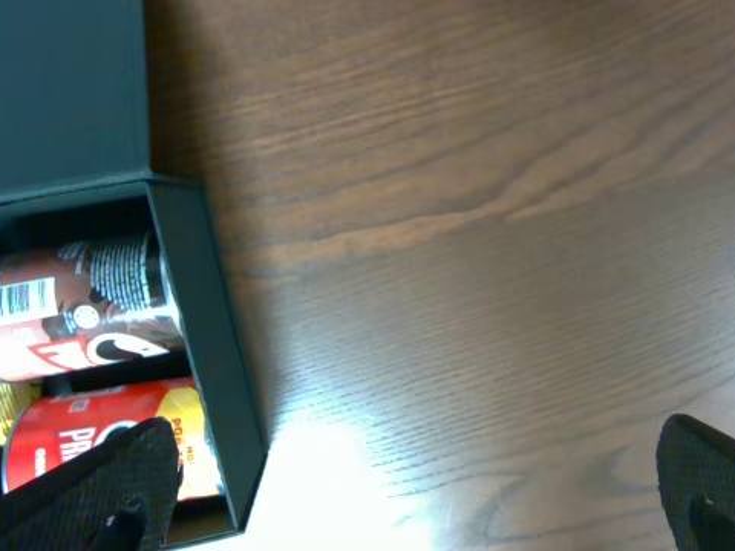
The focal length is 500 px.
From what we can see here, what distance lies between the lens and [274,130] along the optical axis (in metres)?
0.30

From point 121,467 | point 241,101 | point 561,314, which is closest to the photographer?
point 121,467

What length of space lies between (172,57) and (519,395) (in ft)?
1.00

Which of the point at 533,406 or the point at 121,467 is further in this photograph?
the point at 533,406

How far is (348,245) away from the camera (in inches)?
12.45

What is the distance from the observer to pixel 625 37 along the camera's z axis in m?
0.30

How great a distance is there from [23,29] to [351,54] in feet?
0.54

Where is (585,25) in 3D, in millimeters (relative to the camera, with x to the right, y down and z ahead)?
(138, -159, 301)

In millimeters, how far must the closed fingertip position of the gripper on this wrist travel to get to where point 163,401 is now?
211

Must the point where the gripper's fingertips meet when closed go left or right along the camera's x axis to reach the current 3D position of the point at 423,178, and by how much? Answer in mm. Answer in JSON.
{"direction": "right", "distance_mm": 28}

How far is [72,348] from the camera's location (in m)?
0.25

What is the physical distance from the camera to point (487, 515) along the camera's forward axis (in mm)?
347

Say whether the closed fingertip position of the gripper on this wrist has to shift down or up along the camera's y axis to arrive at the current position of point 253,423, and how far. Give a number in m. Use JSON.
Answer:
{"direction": "down", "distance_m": 0.058}

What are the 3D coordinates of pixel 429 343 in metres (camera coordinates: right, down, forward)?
(0.042, 0.045, 0.327)

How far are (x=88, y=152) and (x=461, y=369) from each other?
243 mm

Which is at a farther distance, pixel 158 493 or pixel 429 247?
pixel 429 247

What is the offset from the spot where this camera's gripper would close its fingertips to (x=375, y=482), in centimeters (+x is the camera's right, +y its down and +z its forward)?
(-0.2, 10.8, 24.6)

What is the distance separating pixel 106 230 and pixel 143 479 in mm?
253

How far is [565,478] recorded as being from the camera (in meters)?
0.35

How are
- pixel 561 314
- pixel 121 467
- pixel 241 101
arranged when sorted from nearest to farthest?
pixel 121 467
pixel 241 101
pixel 561 314

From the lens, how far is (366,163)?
12.17 inches

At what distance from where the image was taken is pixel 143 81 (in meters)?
0.24

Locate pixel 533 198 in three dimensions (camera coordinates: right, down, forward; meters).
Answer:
(0.109, -0.050, 0.316)

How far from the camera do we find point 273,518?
1.120 ft

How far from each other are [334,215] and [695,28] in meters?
0.27

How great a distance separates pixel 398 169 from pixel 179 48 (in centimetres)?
14.5
